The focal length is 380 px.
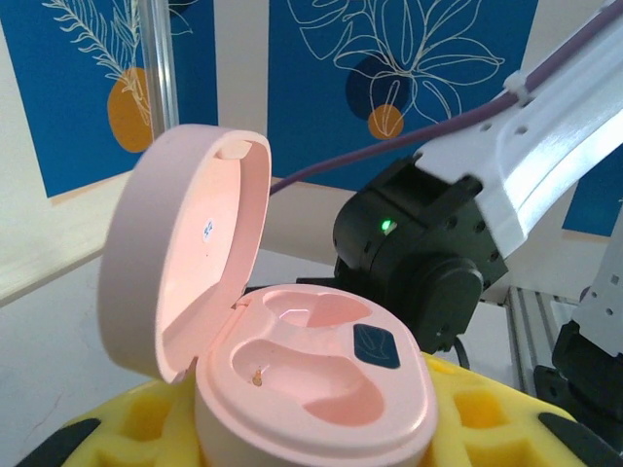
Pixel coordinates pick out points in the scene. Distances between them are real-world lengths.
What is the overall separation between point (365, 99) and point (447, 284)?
556 mm

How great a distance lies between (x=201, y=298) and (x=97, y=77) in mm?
724

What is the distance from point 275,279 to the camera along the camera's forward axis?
0.67m

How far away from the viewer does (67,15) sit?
589 millimetres

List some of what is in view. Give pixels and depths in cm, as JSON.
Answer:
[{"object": "peach-pink charging case", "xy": [321, 374], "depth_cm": 6.5}]

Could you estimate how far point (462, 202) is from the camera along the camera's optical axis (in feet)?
0.56

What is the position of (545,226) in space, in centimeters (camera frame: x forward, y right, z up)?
(63.4, 38.9, 0.9)

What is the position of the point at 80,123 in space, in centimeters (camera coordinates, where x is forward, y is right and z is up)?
(64.5, -39.5, 18.4)

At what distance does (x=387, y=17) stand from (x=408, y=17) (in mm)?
32

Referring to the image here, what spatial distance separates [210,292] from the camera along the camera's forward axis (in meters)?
0.09

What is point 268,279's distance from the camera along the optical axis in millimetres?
669

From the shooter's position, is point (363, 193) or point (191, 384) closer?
point (191, 384)

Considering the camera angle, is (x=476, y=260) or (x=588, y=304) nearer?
(x=476, y=260)

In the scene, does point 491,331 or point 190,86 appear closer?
point 491,331

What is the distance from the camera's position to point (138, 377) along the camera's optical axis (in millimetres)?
454

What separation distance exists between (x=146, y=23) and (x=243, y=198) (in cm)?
78.9

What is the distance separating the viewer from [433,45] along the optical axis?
59.4cm

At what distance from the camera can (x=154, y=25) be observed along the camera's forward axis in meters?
0.72
